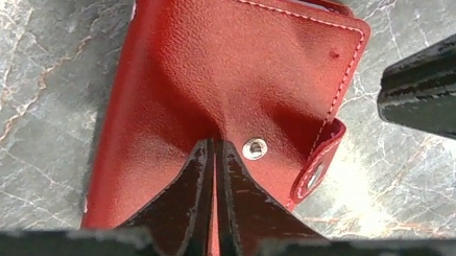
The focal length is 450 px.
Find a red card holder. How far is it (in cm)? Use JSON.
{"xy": [240, 60], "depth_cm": 13.7}
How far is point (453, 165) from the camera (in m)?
0.21
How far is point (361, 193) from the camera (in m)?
0.20
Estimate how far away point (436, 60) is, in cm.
10.2
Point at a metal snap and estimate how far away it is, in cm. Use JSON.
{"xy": [255, 148], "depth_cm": 15.6}
